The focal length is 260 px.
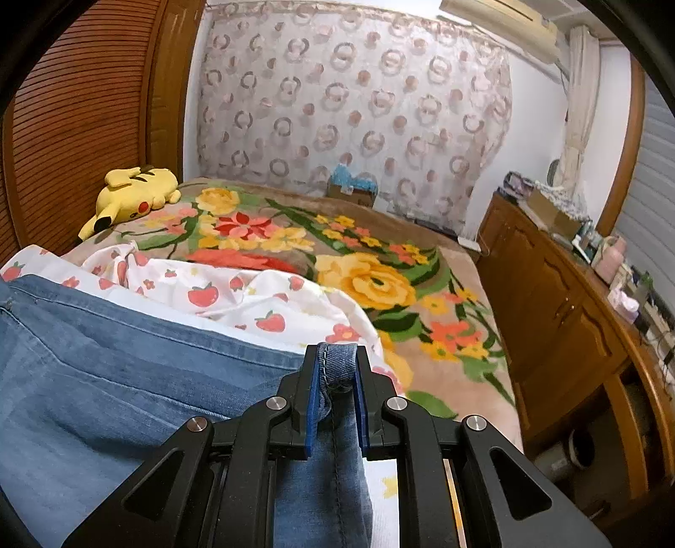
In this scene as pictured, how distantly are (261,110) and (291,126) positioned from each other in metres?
0.25

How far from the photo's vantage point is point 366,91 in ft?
4.20

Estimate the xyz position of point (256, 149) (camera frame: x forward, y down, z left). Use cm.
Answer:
(159.5, -95.5, 52.9)

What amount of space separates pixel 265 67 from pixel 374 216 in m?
1.27

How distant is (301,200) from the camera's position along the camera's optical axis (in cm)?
113.4

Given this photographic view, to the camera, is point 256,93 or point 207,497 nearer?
point 207,497

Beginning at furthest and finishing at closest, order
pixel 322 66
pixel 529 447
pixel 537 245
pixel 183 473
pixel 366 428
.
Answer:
pixel 322 66 > pixel 537 245 > pixel 529 447 > pixel 366 428 > pixel 183 473

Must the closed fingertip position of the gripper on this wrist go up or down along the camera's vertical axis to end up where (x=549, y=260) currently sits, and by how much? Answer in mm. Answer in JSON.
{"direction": "up", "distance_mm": 162}

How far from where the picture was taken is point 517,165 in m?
1.30

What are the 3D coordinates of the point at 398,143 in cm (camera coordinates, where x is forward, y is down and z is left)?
(143.8, -89.6, -39.3)

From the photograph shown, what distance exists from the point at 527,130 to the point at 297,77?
1.49 m

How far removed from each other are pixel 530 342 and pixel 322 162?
1.54 metres

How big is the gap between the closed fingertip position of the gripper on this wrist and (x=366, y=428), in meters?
0.06

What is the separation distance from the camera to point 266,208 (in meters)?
1.02

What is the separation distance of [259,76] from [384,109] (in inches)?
33.42

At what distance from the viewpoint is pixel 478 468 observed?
0.162 feet

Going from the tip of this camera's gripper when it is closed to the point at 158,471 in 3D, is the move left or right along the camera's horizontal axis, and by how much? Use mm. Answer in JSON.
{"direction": "left", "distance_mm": 47}

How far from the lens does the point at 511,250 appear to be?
120.0 centimetres

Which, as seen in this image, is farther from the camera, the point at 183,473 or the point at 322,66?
the point at 322,66

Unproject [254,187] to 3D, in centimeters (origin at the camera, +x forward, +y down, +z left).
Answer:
(116.1, -47.8, 37.8)

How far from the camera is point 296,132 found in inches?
59.15

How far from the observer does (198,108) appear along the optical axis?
4.747 feet

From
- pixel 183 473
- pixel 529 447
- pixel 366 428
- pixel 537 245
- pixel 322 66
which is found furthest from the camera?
pixel 322 66

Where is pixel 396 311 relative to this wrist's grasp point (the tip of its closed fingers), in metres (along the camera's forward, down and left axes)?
(0.508, 0.017, -0.149)

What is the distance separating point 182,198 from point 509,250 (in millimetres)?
1605

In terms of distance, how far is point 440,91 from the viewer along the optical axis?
3.870 feet

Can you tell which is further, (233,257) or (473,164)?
(473,164)
